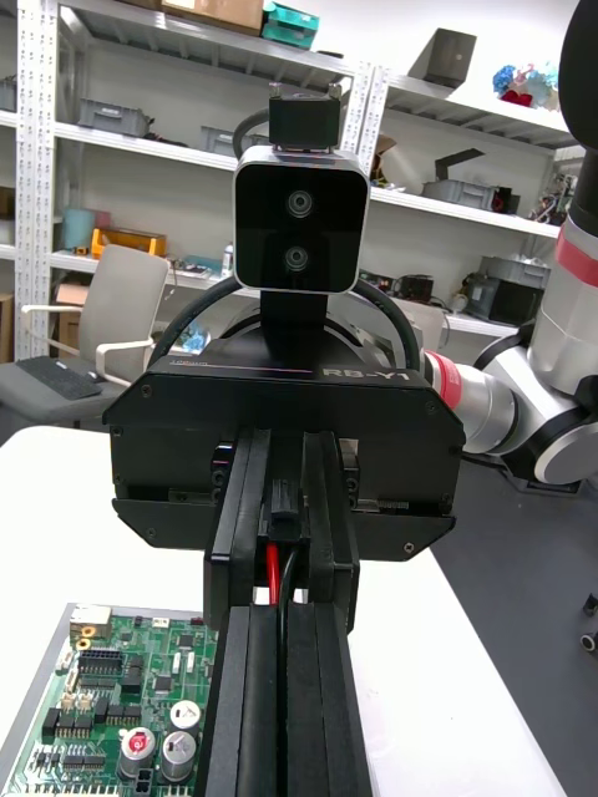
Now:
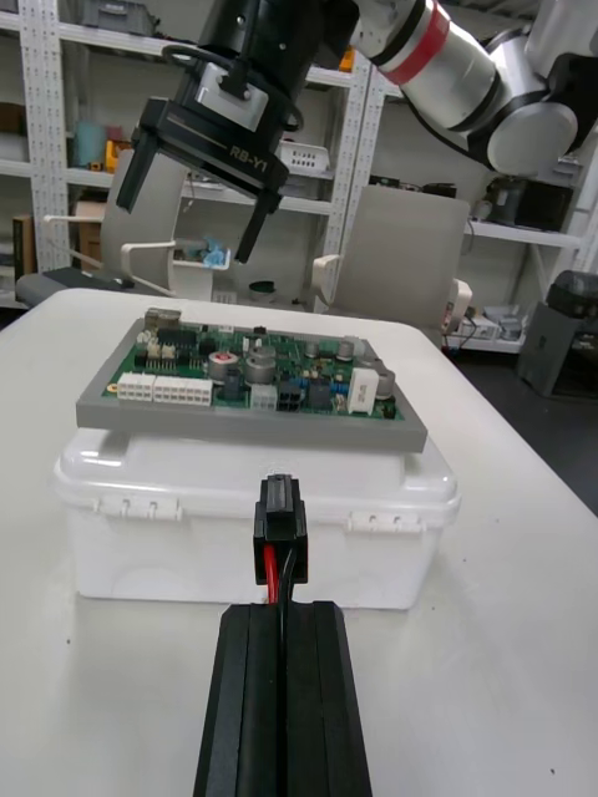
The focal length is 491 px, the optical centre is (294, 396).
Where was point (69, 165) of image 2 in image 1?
[54, 249]
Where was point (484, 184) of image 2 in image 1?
[460, 278]
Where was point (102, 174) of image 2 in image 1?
[87, 260]
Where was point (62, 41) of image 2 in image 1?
[57, 138]
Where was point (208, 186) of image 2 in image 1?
[191, 274]
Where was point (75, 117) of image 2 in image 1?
[65, 201]
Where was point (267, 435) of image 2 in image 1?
out of view
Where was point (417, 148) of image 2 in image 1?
[397, 243]
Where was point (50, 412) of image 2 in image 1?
out of view
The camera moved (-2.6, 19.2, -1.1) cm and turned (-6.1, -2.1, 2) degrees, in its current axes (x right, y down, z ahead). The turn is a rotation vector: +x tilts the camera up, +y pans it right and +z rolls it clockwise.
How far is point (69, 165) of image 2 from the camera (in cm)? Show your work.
Same point in image 1: (54, 249)
Lens distortion: small
With the camera's turn undone = (54, 249) rotated by (6.1, 2.1, -2) degrees = (61, 202)
Disparity in y = 202 - 165 = 37 px
Pixels from centre = 202 - 396 = -194 px
Depth = (focal length · move down - pixels from centre · move ahead) / disparity = (491 · 19.2 - (-194) · (-1.1)) / 37 = (9427.2 - 213.4) / 37 = 9213.8 / 37 = 249.0 cm
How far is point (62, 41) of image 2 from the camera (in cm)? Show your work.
Same point in image 1: (57, 138)
Lens distortion: too large to triangulate
Estimated depth ≈ 223.0 cm
